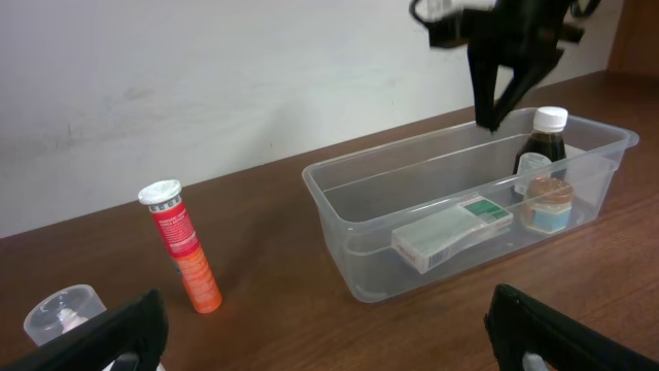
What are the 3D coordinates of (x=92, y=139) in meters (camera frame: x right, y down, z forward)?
(-0.387, -0.076, 0.537)

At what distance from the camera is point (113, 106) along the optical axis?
52.9 centimetres

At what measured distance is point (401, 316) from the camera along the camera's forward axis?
29.8 cm

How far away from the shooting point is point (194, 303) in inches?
13.01

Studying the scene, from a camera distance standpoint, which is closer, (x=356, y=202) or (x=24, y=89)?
(x=356, y=202)

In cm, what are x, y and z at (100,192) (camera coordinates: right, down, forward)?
(-39.9, 1.0, 57.4)

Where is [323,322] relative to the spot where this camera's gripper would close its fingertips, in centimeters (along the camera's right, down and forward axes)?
(-0.5, 9.0, 21.0)

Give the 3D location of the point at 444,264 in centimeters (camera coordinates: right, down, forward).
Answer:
(10.9, 7.5, 32.0)

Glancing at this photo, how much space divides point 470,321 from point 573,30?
27.4cm

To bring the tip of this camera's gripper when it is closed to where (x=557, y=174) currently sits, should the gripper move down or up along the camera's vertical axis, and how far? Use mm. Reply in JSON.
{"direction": "up", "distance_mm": 45}

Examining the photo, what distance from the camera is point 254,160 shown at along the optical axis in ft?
2.135

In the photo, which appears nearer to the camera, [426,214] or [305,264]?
[426,214]

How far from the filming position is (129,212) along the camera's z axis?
555mm

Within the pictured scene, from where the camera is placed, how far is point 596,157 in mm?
324

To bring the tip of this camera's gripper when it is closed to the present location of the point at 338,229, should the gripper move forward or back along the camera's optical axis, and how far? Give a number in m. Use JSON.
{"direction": "forward", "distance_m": 0.174}

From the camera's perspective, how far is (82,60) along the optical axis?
0.491m

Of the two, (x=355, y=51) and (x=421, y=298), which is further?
(x=355, y=51)

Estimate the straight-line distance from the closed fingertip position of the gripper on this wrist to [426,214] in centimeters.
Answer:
20.1

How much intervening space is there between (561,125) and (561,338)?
0.368m

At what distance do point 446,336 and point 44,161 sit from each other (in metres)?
0.626

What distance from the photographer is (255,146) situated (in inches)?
25.23

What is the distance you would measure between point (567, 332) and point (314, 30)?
2.017ft

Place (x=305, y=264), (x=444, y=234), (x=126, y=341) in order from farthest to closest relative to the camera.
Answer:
(x=305, y=264) → (x=444, y=234) → (x=126, y=341)

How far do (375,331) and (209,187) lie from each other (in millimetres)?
420

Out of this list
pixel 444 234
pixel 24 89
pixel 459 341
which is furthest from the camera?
pixel 24 89

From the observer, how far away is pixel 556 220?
35.0 cm

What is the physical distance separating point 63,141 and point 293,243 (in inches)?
16.44
